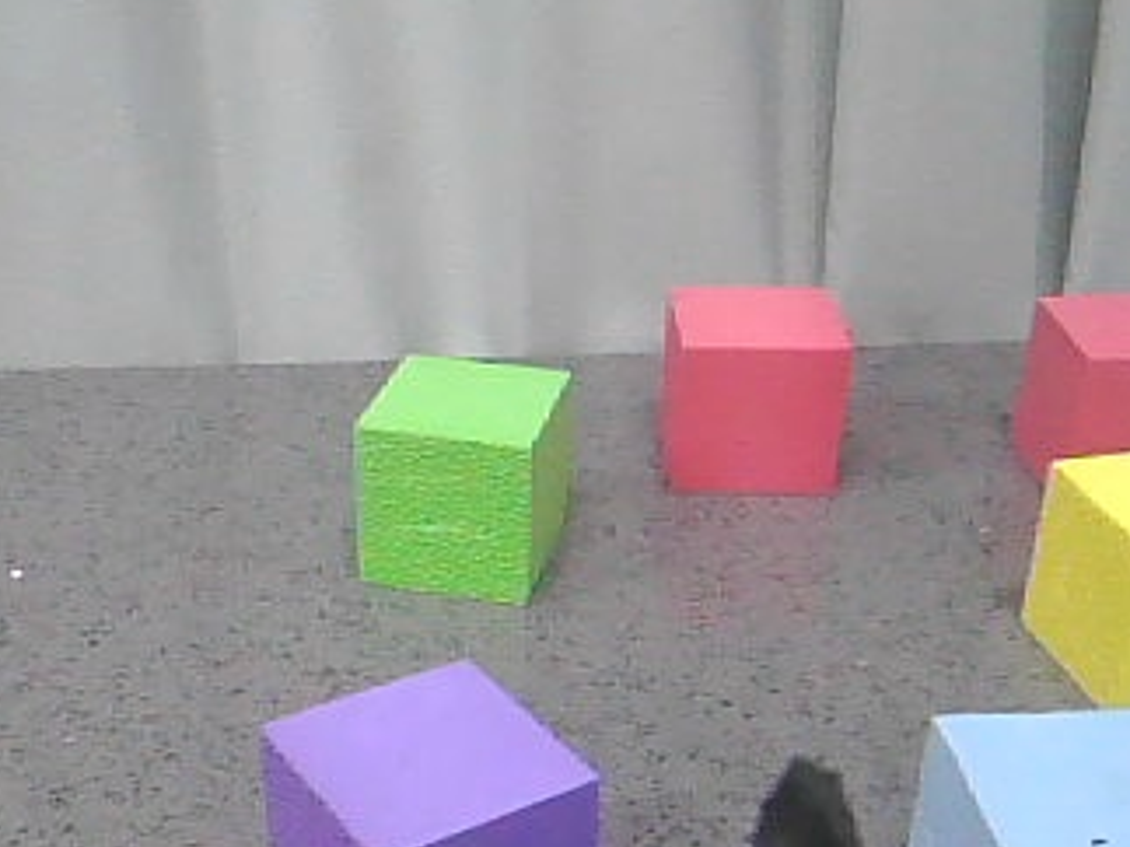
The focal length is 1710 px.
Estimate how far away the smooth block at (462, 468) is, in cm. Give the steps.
Physical span: about 8.1 cm
Opposite edges: (451, 593), (472, 363)
Span in the image = sqrt((472 - 451)^2 + (593 - 363)^2) = 231 px
Distance from the camera = focal length * physical span / span in the image = 1710 * 8.1 / 231 = 60.0 cm
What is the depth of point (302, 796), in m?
0.40
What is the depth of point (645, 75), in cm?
70.0
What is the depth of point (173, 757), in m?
0.50
